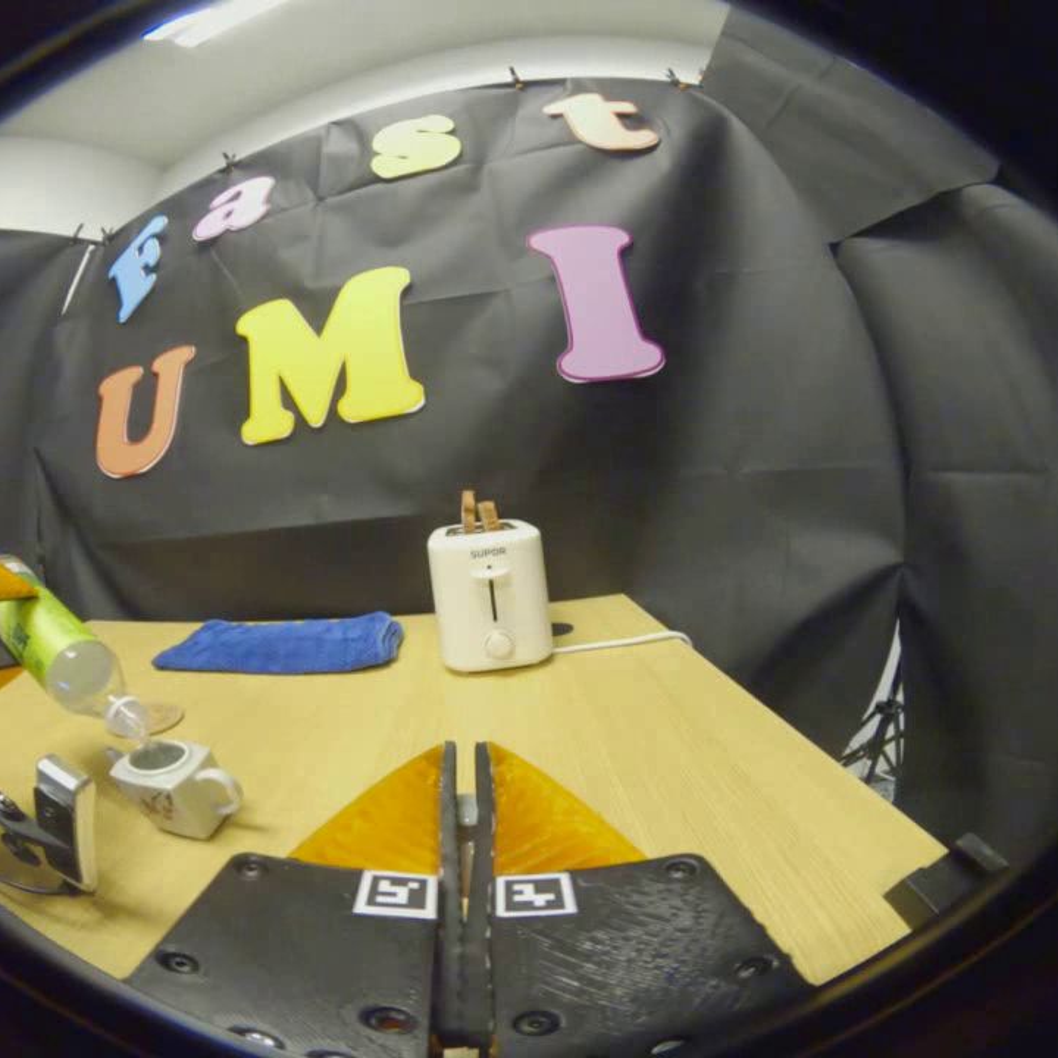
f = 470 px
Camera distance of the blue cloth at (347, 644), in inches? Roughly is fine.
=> 23 in from the camera.
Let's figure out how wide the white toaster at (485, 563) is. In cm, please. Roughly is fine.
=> Approximately 12 cm.
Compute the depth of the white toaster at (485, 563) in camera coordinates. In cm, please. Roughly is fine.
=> I'd say 49 cm.
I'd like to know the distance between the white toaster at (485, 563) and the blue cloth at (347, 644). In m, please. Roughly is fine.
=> I get 0.24 m.
